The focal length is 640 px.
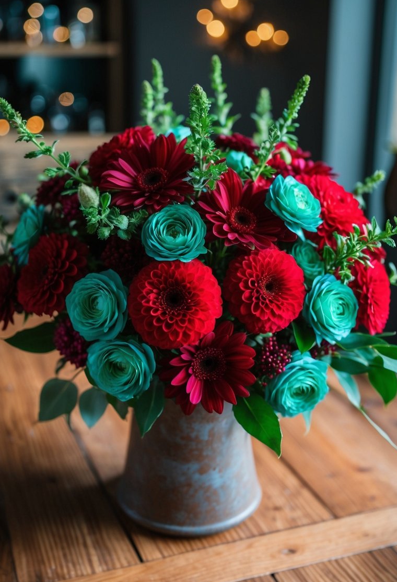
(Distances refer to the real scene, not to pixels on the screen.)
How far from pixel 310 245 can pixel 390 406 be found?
561 millimetres

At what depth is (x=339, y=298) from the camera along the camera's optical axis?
0.72 metres

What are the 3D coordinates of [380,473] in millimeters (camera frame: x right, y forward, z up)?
(273, 973, -275)

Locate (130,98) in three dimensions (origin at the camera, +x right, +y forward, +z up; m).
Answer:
(-0.31, 2.89, 0.87)

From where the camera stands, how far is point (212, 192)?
69cm

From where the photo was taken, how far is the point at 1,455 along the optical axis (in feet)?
3.29

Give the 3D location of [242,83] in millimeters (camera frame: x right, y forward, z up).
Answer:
(198, 2915, 943)

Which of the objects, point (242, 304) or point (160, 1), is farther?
point (160, 1)

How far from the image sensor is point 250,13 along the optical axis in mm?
2785

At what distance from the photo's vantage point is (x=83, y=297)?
68cm

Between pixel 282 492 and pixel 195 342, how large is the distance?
14.7 inches

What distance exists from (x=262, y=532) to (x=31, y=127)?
245cm

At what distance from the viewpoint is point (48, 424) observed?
3.61 feet

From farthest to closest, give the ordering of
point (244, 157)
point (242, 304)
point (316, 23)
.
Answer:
1. point (316, 23)
2. point (244, 157)
3. point (242, 304)

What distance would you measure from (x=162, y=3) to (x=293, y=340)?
2.42 meters

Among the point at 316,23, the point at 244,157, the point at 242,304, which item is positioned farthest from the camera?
the point at 316,23

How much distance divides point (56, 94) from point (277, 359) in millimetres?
2598

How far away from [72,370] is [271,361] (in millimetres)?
724

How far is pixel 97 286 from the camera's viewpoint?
685 millimetres

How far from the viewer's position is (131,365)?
677 mm

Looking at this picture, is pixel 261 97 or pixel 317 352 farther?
pixel 261 97

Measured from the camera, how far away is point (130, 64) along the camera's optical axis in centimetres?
285
